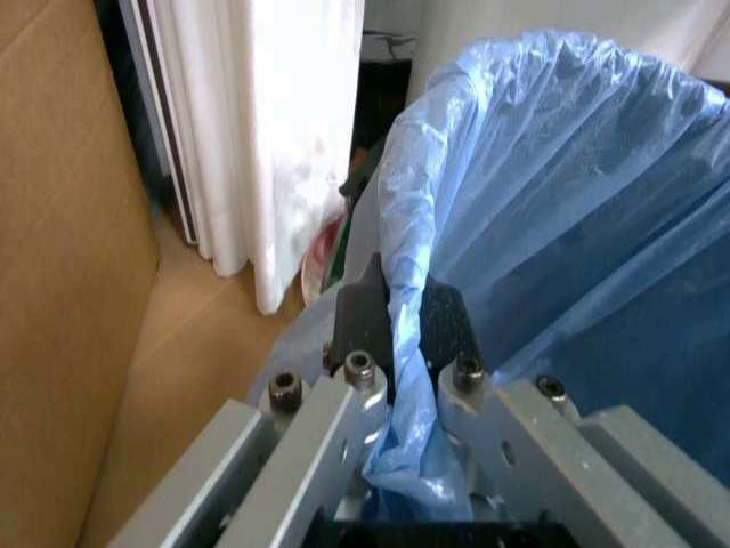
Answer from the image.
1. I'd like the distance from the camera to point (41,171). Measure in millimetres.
around 307 millimetres
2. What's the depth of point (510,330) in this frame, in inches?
around 9.4 inches
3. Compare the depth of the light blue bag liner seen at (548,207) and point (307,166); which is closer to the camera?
the light blue bag liner seen at (548,207)
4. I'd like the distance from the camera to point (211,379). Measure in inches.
around 19.5 inches
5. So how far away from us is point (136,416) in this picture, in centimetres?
around 45.8 centimetres
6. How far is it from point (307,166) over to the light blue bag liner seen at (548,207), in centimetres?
around 35.4 centimetres
